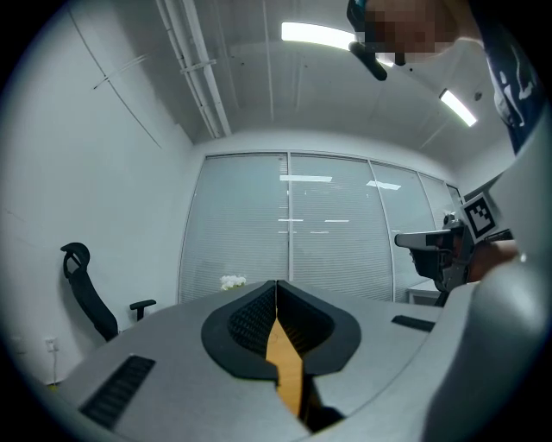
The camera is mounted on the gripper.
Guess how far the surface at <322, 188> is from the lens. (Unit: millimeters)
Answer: 1364 millimeters
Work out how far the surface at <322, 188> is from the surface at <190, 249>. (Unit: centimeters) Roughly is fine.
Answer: 153 centimeters
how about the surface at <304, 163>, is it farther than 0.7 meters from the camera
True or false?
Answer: true
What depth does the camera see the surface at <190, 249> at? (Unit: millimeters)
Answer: 1176 millimeters
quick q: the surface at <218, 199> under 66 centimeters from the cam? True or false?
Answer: false
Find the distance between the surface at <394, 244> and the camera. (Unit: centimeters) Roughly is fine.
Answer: 115 centimeters
